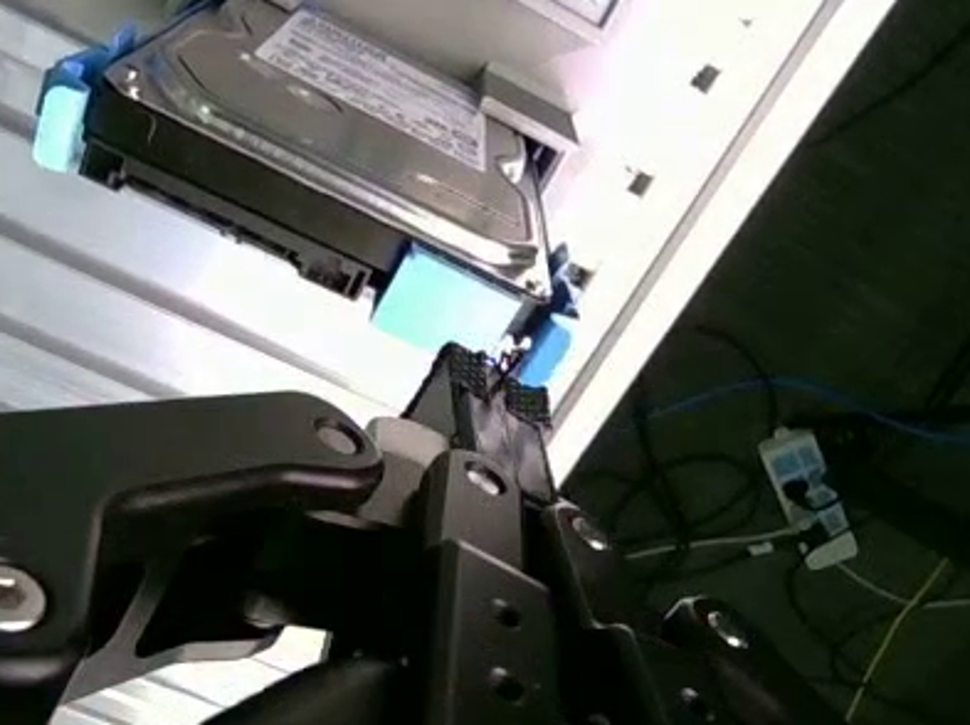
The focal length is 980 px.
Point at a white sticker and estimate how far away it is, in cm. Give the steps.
Position in the image: (319, 53)
Opposite edges: (276, 30), (484, 138)
Size in the image = sqrt((484 - 276)**2 + (138 - 30)**2) = 234 px
Real size ~ 6.1 cm
Distance from the camera = focal length * real size / size in the image = 980 * 6.1 / 234 = 25.5 cm
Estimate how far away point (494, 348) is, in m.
0.206
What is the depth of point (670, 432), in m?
1.316
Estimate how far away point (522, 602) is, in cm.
9.8
